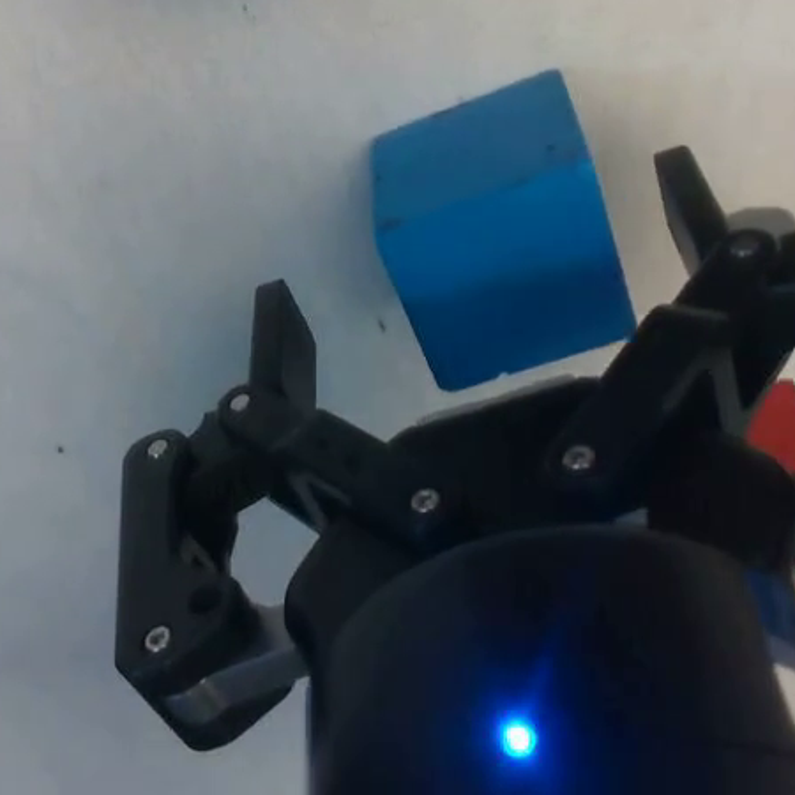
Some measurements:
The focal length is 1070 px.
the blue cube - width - 48 millimetres.
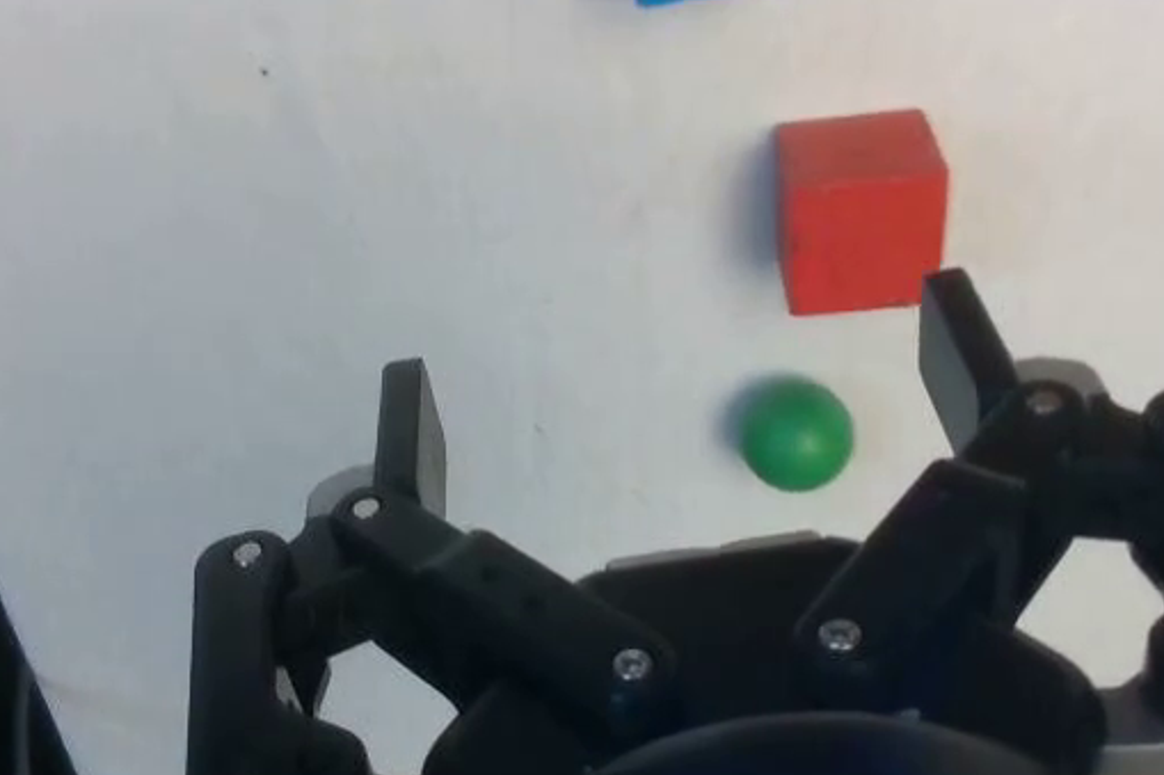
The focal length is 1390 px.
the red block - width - 52 millimetres.
